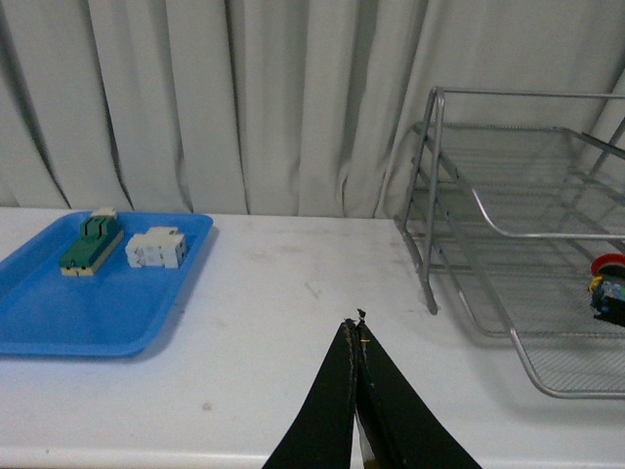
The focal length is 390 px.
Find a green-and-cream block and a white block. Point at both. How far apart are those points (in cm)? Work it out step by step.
Green-and-cream block: pixel (91, 245), depth ≈ 56.3 cm
White block: pixel (157, 247), depth ≈ 55.3 cm
Gap across the image ≈ 10.1 cm
Depth gap = 56.3 - 55.3 = 1.0 cm
Total distance = √(gap across the image² + depth gap²) = √(10.1² + 1.0²) = 10.1 cm
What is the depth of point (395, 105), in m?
0.603
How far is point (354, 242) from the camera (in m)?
0.663
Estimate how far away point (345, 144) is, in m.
0.650
